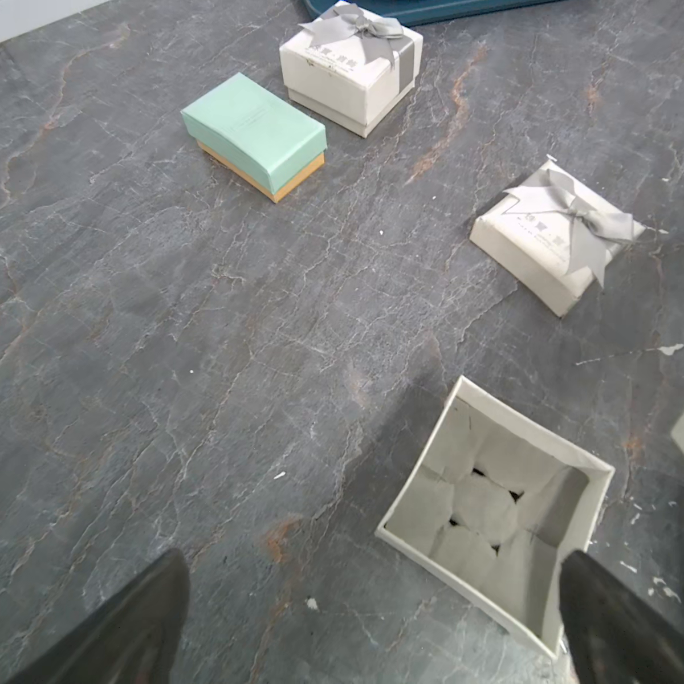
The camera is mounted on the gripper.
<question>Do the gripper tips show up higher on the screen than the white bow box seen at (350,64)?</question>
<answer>No.</answer>
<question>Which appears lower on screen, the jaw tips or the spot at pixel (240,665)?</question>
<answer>The spot at pixel (240,665).</answer>
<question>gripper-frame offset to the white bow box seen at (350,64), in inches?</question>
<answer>0.7 inches left, 5.1 inches up, 9.7 inches forward.</answer>
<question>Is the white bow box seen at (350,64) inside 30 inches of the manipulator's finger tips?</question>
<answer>Yes.</answer>
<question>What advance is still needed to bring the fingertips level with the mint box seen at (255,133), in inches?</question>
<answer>8.1 inches.</answer>
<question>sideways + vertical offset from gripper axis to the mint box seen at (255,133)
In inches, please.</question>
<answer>3.0 inches left, 3.5 inches up.</answer>
